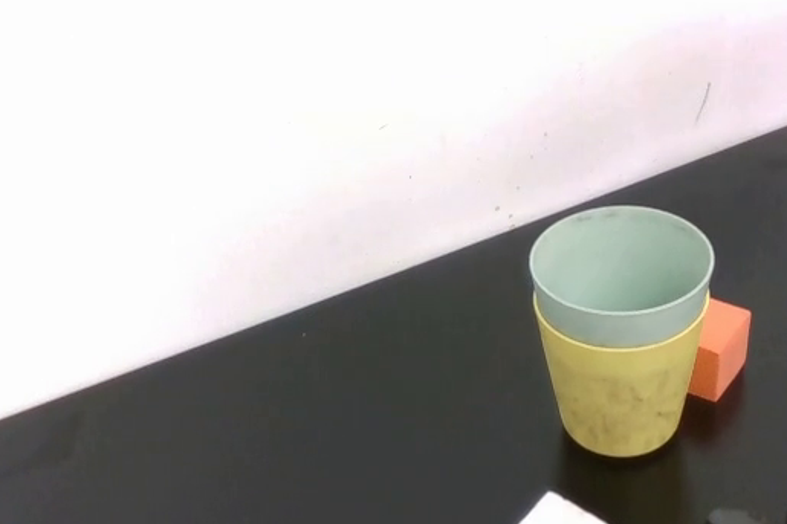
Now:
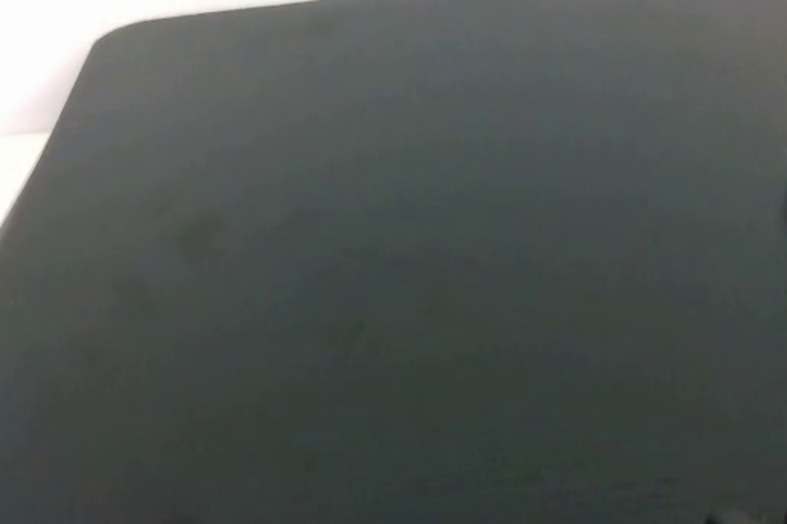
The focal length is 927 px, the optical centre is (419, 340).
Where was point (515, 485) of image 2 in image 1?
out of view
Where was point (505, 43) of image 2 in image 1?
[238, 439]
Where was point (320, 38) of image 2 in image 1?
[56, 463]
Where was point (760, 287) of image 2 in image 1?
out of view
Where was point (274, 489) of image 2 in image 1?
out of view
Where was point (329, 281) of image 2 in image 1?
out of view
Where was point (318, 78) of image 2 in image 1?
out of view
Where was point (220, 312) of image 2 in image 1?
out of view
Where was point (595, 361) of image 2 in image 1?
out of view
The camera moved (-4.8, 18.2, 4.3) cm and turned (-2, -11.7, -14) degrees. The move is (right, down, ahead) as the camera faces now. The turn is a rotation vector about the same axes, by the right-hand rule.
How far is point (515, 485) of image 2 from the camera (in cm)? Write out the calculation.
In image 1: out of view, so can't triangulate
Depth ≈ 25.9 cm
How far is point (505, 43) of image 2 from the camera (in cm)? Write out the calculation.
In image 1: (238, 439)
Lens distortion: small
With the camera's turn undone = (238, 439) rotated by (2, 11.7, 14) degrees = (414, 382)
Shift in y = 382 - 43 = 339 px
Pixels from centre = 382 - 340 = 42 px
Depth = (focal length · move down - pixels from centre · move ahead) / shift = (927 · 18.2 - 42 · 4.3) / 339 = (16871.4 - 180.6) / 339 = 16690.8 / 339 = 49.2 cm
